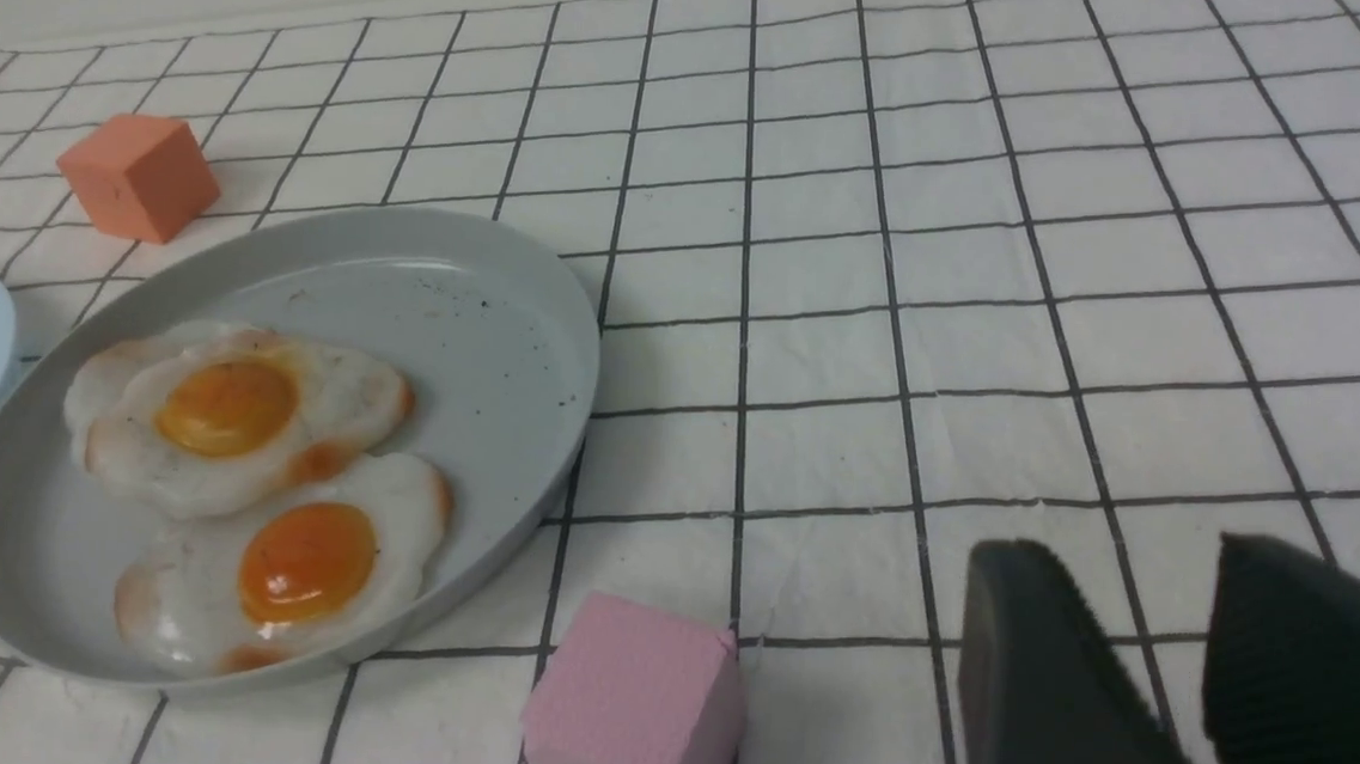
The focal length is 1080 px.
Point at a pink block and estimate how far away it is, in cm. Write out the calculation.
Location: (632, 688)
Edge pixels: (538, 681), (742, 681)
Apparent span = 742 − 538 = 204 px
Physical span ≈ 4.3 cm
Distance from the camera = focal length × physical span ÷ apparent span = 1080 × 4.3 ÷ 204 = 22.8 cm
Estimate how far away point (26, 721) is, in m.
0.271
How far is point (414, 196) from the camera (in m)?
0.423
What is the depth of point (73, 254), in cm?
42.3
